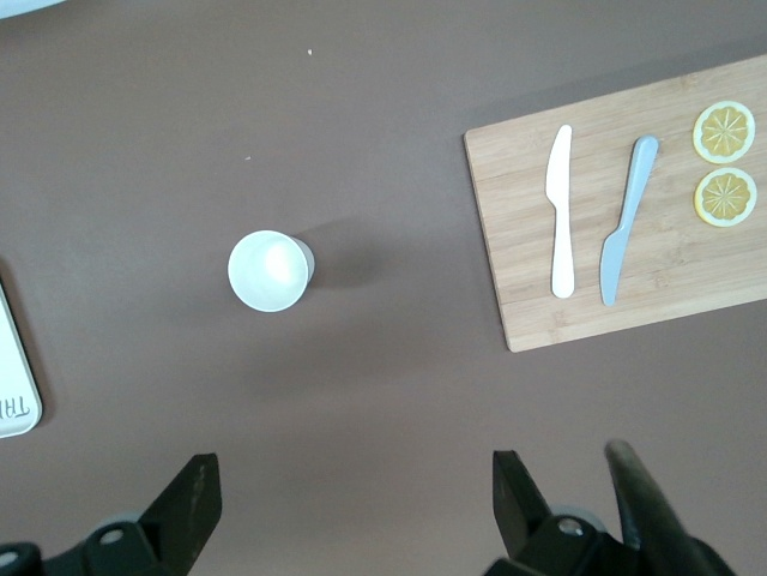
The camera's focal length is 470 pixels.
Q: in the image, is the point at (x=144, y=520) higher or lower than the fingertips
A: lower
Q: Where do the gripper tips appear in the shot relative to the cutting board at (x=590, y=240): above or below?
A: below
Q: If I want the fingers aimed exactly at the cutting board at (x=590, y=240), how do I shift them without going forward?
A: 22.3 cm right, then 7.4 cm up
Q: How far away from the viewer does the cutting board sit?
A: 47.4 cm
